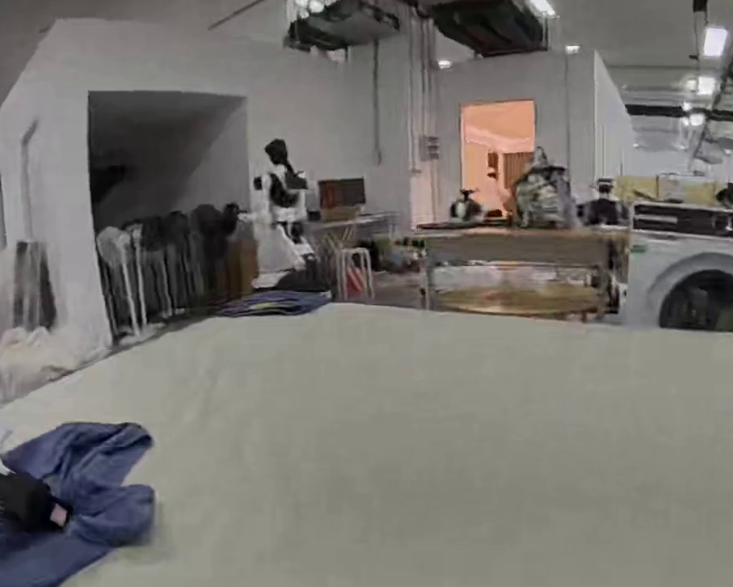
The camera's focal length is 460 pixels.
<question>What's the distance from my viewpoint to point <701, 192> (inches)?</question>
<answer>211.6</answer>
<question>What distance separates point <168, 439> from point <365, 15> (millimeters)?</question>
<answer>6046</answer>
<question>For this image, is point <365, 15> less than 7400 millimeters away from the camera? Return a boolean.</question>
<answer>True</answer>
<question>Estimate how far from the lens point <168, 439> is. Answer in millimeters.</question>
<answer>597</answer>
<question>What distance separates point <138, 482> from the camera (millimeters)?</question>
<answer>497</answer>
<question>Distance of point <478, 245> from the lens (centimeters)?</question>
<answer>172.3</answer>
